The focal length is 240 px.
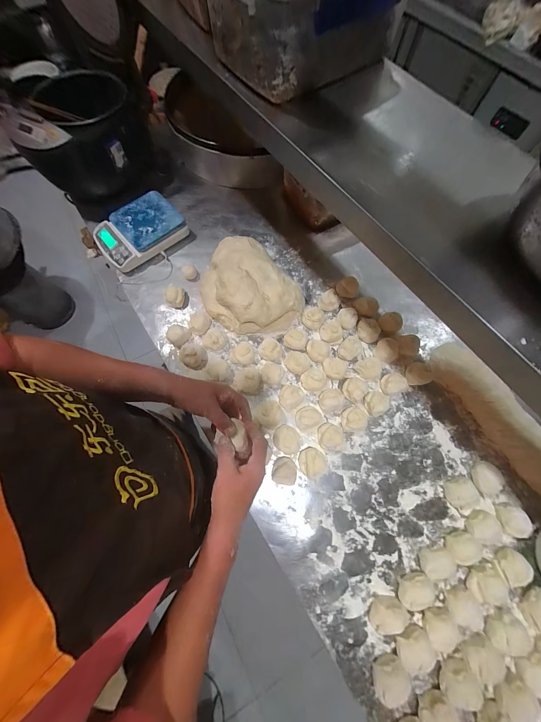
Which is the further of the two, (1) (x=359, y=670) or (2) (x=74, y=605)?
(1) (x=359, y=670)

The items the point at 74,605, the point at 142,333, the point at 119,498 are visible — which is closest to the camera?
the point at 74,605

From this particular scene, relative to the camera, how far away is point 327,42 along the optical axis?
0.342 meters

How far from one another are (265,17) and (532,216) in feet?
1.287

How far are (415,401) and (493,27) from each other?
121.9 centimetres

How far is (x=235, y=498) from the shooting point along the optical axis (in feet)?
1.044

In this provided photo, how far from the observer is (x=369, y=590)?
17.28 inches

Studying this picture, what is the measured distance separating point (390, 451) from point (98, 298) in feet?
5.289

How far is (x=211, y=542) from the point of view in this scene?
0.300 metres

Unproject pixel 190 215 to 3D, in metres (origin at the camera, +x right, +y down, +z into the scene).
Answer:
(-0.231, -0.418, 0.696)

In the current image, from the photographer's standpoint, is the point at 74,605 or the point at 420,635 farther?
the point at 420,635

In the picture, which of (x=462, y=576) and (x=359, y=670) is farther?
(x=462, y=576)

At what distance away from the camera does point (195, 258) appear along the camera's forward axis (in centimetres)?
64.9

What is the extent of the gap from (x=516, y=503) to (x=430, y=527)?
0.175 metres

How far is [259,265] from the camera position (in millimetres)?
571

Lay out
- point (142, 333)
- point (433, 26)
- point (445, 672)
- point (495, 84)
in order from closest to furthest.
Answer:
point (445, 672)
point (433, 26)
point (495, 84)
point (142, 333)

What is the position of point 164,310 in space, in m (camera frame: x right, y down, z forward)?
(-0.267, -0.126, 0.609)

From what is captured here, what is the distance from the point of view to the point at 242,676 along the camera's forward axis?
98.3cm

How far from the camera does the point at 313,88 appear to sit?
1.271 ft

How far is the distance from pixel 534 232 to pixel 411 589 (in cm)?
55.2

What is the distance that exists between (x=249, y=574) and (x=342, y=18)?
1689 millimetres

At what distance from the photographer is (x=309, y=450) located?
1.619 feet

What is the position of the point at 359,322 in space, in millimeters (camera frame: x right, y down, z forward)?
(217, -93, 589)
